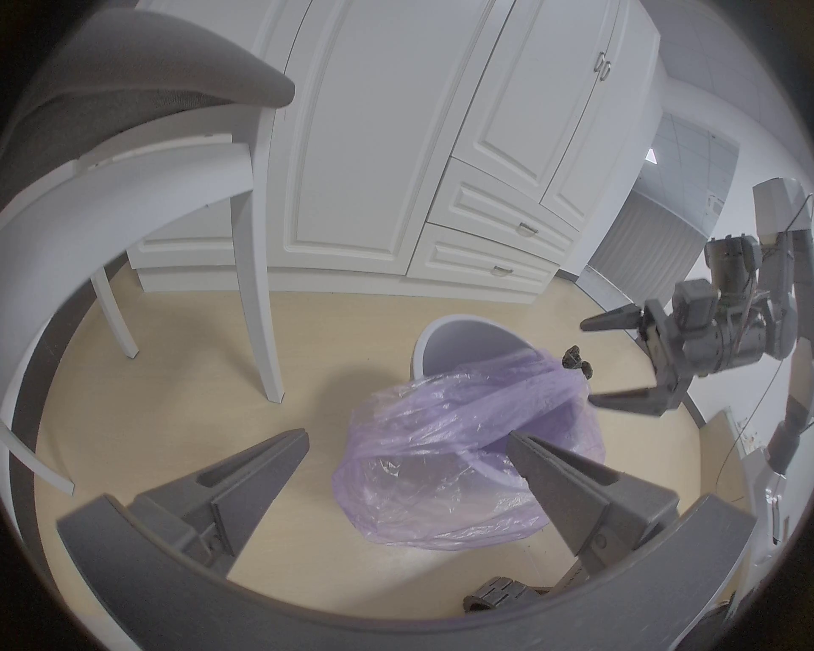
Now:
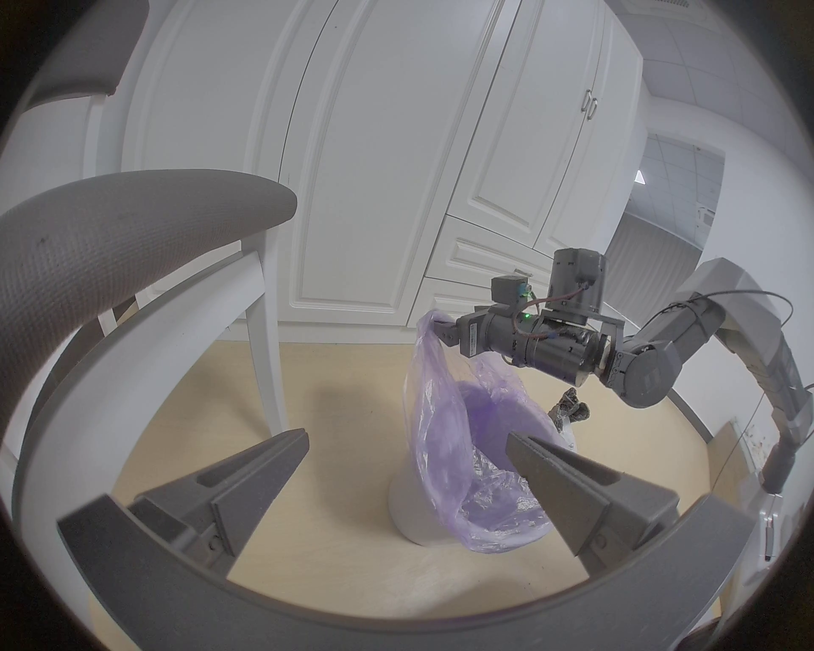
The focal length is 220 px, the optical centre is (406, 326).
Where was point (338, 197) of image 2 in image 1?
[336, 133]
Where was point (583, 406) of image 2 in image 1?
[586, 365]
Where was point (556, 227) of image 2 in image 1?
[564, 185]
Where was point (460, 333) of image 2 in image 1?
moved
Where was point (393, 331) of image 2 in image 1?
[392, 281]
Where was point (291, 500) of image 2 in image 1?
hidden
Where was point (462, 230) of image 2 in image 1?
[467, 174]
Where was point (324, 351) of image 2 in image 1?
[319, 299]
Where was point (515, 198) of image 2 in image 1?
[524, 148]
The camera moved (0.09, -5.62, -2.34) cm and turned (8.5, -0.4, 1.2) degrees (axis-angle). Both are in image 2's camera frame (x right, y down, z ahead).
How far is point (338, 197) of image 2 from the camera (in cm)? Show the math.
Same point in image 1: (336, 133)
Lens distortion: too large to triangulate
Estimated depth ≈ 42.5 cm
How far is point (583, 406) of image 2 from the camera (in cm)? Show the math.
Same point in image 1: (586, 365)
Lens distortion: too large to triangulate
Estimated depth ≈ 49.8 cm
